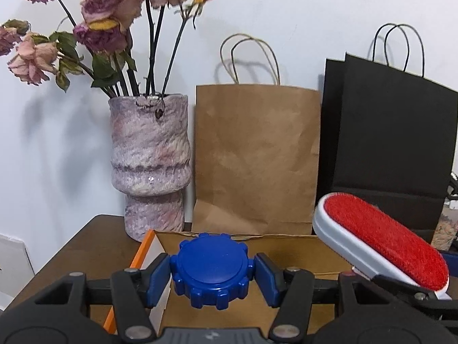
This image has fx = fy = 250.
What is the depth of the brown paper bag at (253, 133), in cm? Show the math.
Physical size ≈ 20.4 cm
Edge pixels: (195, 132), (319, 136)
Size in the image = √((319 - 195)² + (136 - 132)²) = 124 px
Distance from the camera = focal length · physical size / size in the image = 250 · 20.4 / 124 = 41.1 cm
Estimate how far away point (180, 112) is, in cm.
35.7
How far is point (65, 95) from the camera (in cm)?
45.0
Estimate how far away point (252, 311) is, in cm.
28.2
